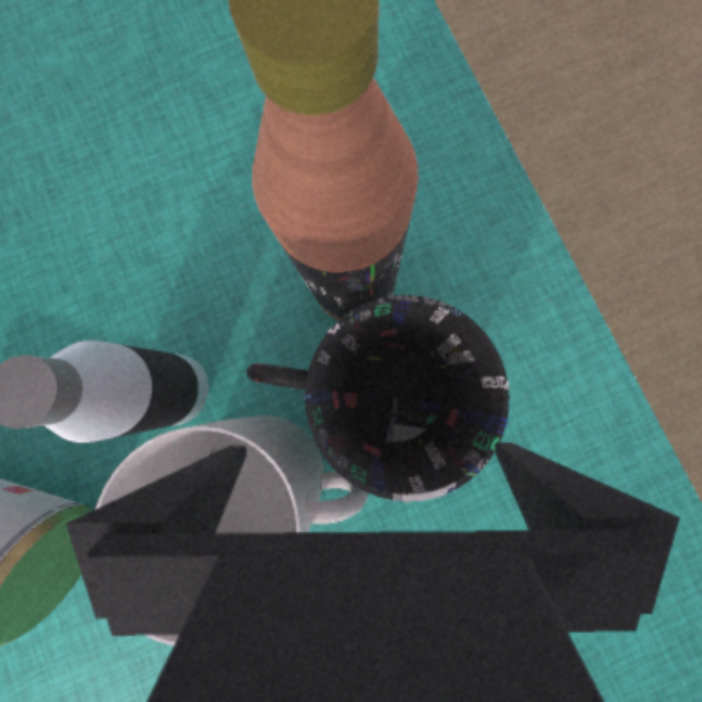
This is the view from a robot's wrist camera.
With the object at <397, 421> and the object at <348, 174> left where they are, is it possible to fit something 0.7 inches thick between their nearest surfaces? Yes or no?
No
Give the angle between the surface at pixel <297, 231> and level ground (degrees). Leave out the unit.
66
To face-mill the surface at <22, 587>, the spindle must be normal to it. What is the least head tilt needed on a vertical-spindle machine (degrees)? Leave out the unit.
90
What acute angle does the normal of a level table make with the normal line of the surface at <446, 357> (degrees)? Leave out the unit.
84
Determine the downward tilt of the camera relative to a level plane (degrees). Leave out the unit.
83
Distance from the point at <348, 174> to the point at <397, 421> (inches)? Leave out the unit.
7.1
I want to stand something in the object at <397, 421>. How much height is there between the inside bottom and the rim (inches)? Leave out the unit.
3.8
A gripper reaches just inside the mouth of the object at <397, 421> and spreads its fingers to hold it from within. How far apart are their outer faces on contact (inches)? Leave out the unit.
3.3
